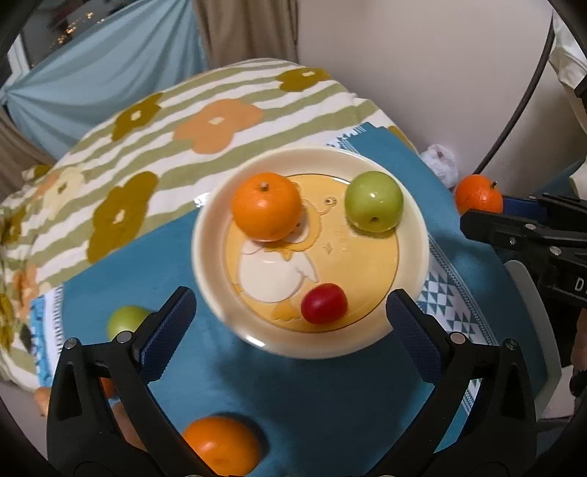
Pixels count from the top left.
Report the vector from the camera to the green apple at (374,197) as three numbers in centimetres, with axes x right, y down, z forward.
(6.6, -2.2, 17.2)
